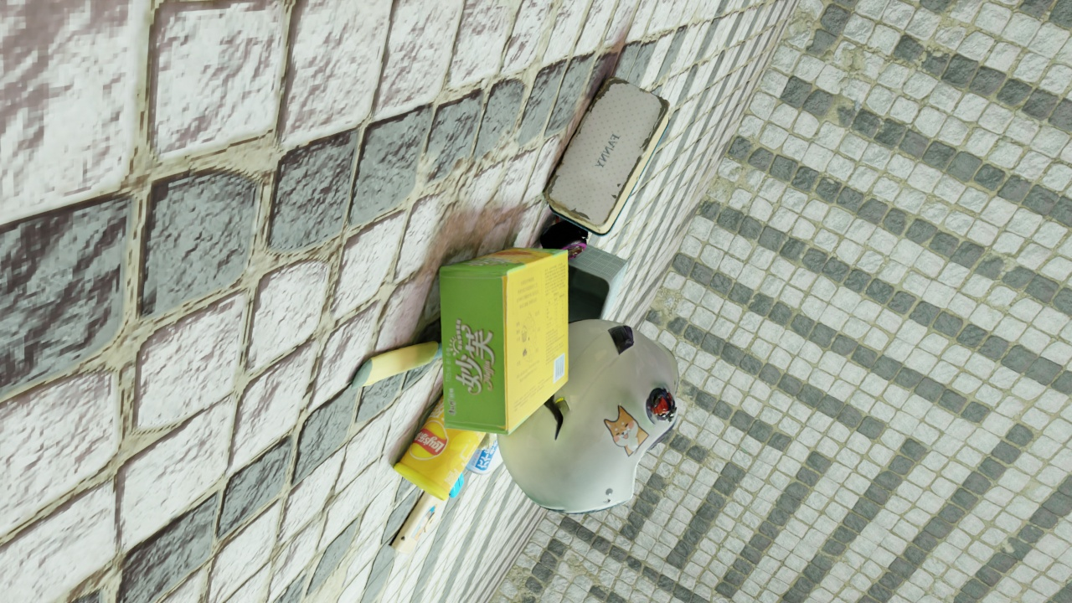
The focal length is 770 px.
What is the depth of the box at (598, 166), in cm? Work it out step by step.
Endpoints: (644, 89), (571, 222)
Physical size ~ 17.7 cm
Size in the image = sqrt((644 - 571)**2 + (222 - 89)**2) = 152 px
Depth = focal length * physical size / size in the image = 770 * 17.7 / 152 = 89.7 cm
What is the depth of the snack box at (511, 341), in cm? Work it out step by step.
Endpoints: (503, 250), (503, 434)
Physical size ~ 19.0 cm
Size in the image = 434 - 250 = 184 px
Depth = focal length * physical size / size in the image = 770 * 19.0 / 184 = 79.5 cm
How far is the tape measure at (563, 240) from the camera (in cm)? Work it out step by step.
Endpoints: (544, 231), (585, 248)
Physical size ~ 5.6 cm
Size in the image = sqrt((585 - 544)**2 + (248 - 231)**2) = 44 px
Depth = focal length * physical size / size in the image = 770 * 5.6 / 44 = 98.0 cm
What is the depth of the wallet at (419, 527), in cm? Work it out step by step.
Endpoints: (434, 496), (399, 553)
Physical size ~ 9.6 cm
Size in the image = sqrt((434 - 399)**2 + (553 - 496)**2) = 67 px
Depth = focal length * physical size / size in the image = 770 * 9.6 / 67 = 110.3 cm
